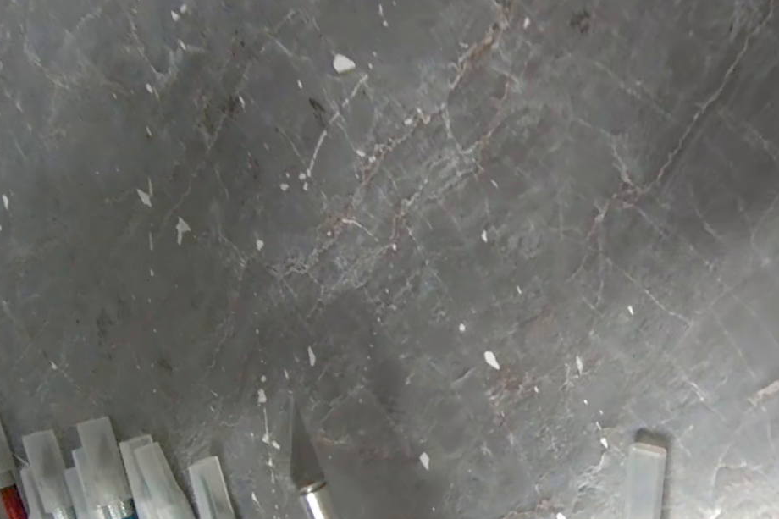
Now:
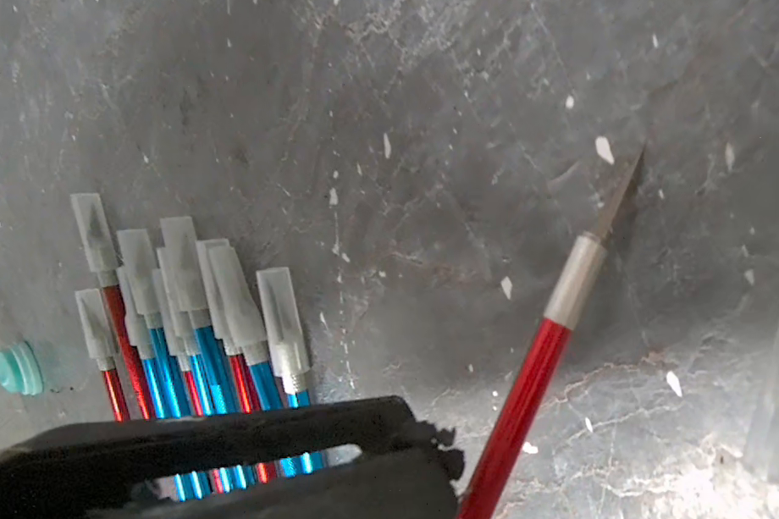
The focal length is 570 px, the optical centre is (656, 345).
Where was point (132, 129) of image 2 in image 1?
[39, 340]
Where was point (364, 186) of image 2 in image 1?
[291, 387]
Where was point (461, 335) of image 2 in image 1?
[387, 501]
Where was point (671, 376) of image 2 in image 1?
[560, 516]
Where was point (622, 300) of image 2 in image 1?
[516, 465]
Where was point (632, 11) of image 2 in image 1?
[500, 271]
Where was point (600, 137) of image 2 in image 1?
[487, 351]
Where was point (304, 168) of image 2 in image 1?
[231, 374]
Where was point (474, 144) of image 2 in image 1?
[387, 356]
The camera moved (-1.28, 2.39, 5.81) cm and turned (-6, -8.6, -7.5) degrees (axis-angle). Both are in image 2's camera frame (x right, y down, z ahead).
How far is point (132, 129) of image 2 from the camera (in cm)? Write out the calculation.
In image 1: (39, 340)
Lens distortion: small, but non-square pixels can throw off triangulation
Estimated depth ~ 27.8 cm
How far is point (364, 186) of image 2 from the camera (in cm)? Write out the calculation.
In image 1: (291, 387)
Lens distortion: small, but non-square pixels can throw off triangulation
Estimated depth ~ 19.4 cm
